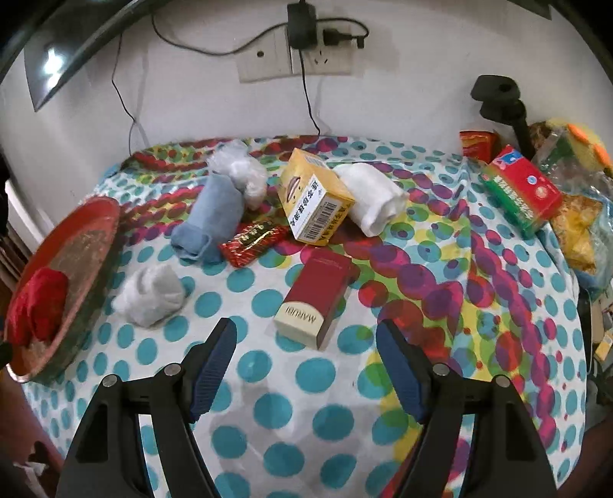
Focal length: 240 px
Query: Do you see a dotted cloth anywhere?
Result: yes
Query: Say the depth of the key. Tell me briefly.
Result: The camera can't see the key from here.
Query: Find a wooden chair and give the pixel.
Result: I can't answer that: there isn't a wooden chair in the photo.
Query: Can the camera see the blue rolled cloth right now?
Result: yes
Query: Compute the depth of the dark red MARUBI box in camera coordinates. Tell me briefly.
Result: The depth is 14.4cm.
